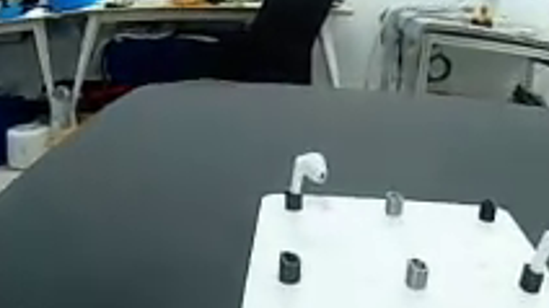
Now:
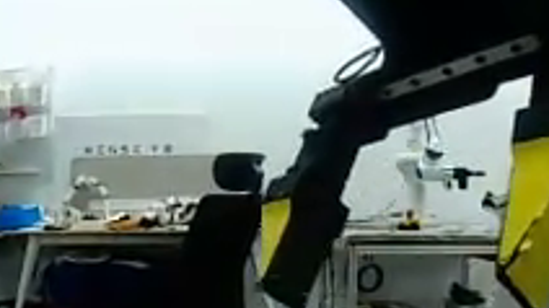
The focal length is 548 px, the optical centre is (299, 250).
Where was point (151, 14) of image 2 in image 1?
out of view
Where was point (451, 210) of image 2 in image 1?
[525, 13]
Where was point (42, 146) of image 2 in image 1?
out of view
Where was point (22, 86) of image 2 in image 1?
out of view
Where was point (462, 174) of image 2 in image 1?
out of view
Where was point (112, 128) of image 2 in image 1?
out of view
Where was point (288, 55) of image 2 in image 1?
out of view
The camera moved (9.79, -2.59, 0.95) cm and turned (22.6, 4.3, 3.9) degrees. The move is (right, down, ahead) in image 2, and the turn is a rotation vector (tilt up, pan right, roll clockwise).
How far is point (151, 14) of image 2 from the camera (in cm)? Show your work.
Same point in image 1: out of view, so can't triangulate
Depth ≈ 296.7 cm
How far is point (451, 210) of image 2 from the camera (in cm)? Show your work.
Same point in image 1: (525, 13)
Lens distortion: too large to triangulate
Depth ≈ 282.1 cm
